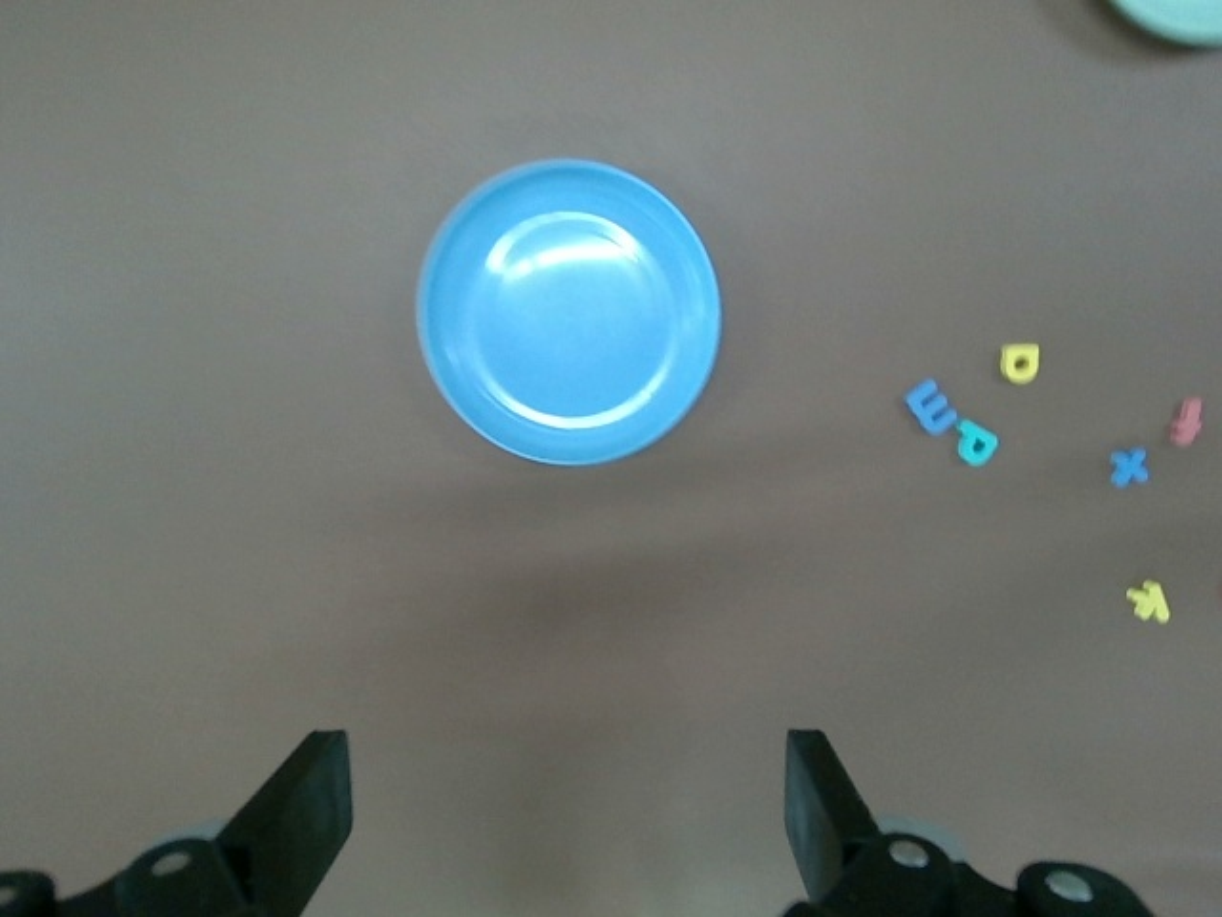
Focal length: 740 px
Confirm or deny: the blue plate at (569, 314) is wider than 8.5 cm. Write 1 for yes and 0 for no.
1
What's the depth of the blue plate at (569, 314) in this frame? No need to be exact.
I'd estimate 50 cm.
